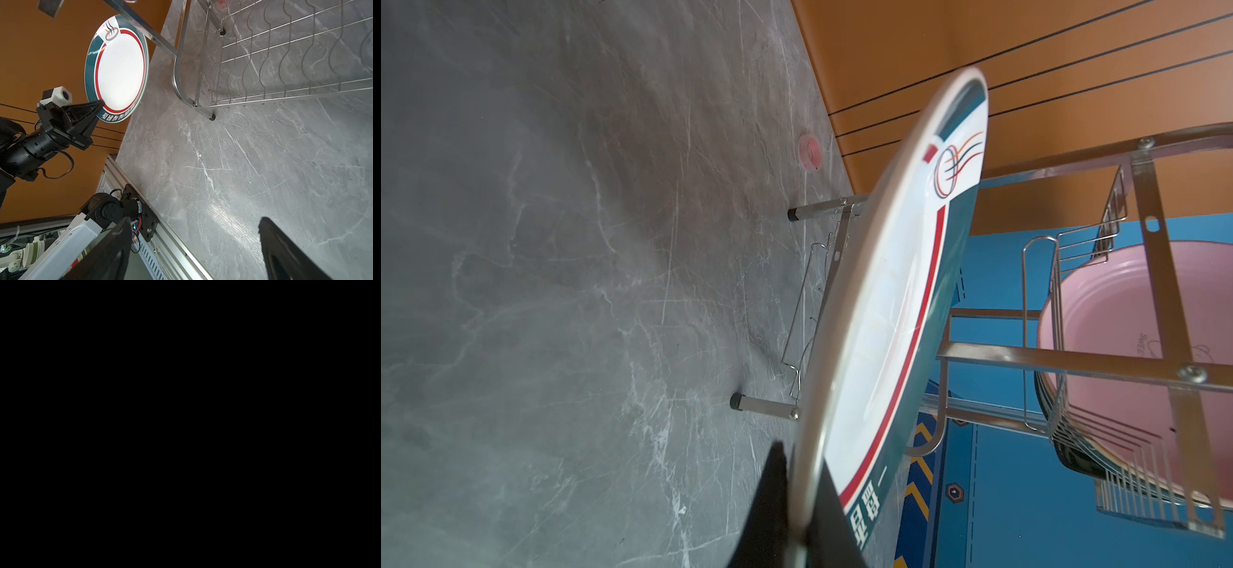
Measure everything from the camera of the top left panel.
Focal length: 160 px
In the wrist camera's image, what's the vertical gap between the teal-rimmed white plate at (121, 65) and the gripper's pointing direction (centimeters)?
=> Up 6.1 cm
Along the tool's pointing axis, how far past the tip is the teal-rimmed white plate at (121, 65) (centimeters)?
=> Roughly 29.8 cm
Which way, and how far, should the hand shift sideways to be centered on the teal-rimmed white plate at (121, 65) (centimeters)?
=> Left 15.0 cm
